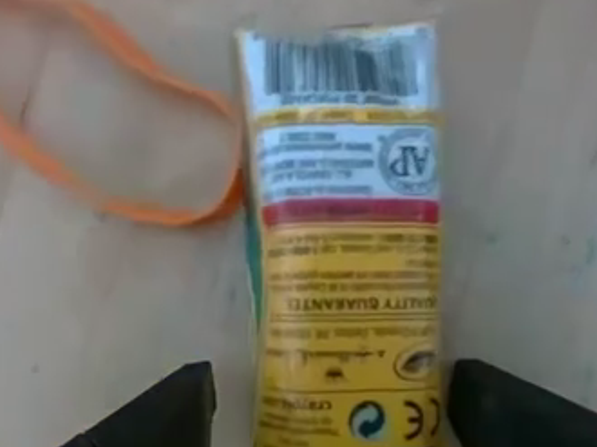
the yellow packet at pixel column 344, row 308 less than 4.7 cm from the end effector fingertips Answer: Yep
